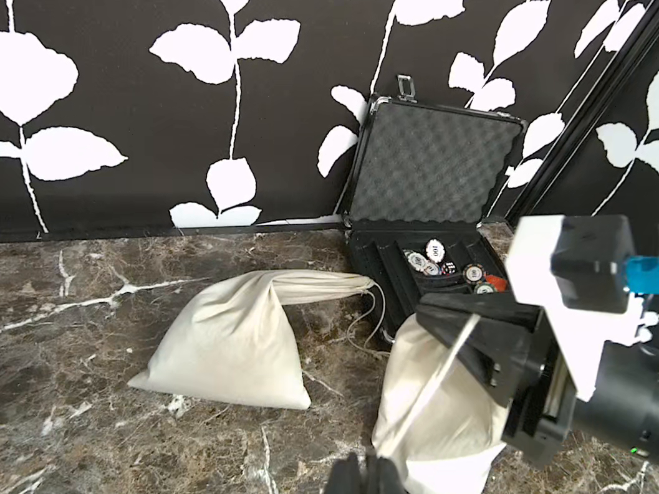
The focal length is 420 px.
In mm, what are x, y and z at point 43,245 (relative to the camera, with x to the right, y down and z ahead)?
(-364, -2, 572)

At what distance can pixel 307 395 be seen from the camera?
0.50m

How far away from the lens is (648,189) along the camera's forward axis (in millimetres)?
717

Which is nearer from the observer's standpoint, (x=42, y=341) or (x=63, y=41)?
(x=63, y=41)

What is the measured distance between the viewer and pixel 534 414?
0.729 feet

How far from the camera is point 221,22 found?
1.610 ft

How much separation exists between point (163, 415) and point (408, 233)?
18.24 inches

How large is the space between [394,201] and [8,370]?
0.54m

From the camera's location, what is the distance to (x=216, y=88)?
0.54 metres

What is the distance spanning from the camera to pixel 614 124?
76.4 centimetres

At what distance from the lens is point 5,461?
0.41 m

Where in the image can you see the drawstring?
[451, 359]

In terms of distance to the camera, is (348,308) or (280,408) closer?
(280,408)

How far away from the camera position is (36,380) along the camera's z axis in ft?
1.51

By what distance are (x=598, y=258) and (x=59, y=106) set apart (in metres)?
0.56

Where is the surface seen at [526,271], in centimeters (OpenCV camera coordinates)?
(8.6, 1.0, 17.6)

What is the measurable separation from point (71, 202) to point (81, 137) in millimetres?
99

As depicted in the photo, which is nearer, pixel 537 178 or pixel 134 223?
pixel 134 223
